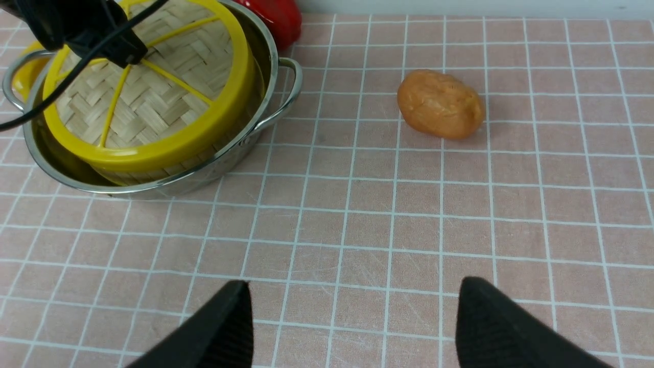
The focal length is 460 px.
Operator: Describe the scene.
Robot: A tiled surface with pale grid lines fills most of the view. At the upper left, a metal pot with two handles holds a yellow-rimmed woven item, with a black cable crossing over it and a shiny red object behind. A brownish-orange lumpy object lies by itself toward the upper right, and two dark gripper fingers show at the bottom edge.
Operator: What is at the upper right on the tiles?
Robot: It is a lumpy, brownish-orange object that looks like a piece of food.
Operator: Please tell me the depth of pixel (586,291) as seen from the camera. [cm]
Robot: roughly 41.4cm
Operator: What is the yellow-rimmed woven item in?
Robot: It is in a metal pot.
Operator: I'm trying to figure out if pixel (35,211) or pixel (616,345) is closer to the camera. Which?
Robot: pixel (616,345)
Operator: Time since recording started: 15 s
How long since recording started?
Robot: 15 s
